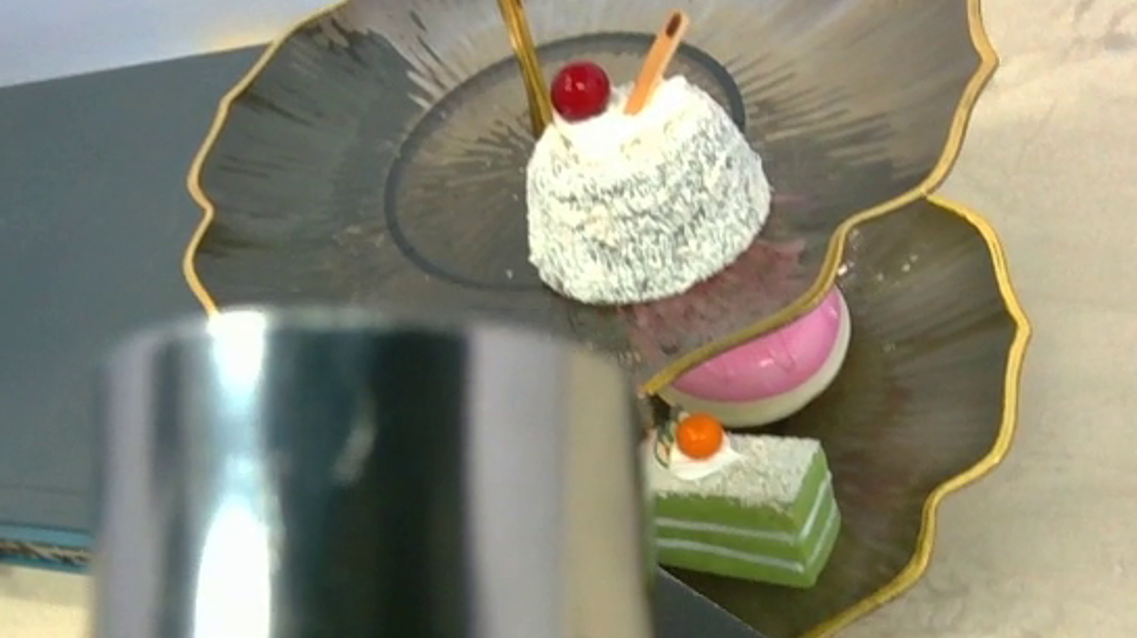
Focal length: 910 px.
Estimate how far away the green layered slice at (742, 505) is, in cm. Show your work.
Actual span ≈ 4.2 cm
Opposite edges: (742, 436), (742, 578)
Apparent span = 578 − 436 = 142 px
Depth = focal length × actual span ÷ apparent span = 910 × 4.2 ÷ 142 = 26.9 cm
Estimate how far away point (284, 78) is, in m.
0.28
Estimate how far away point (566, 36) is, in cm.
27.3
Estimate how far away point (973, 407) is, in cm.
26.2
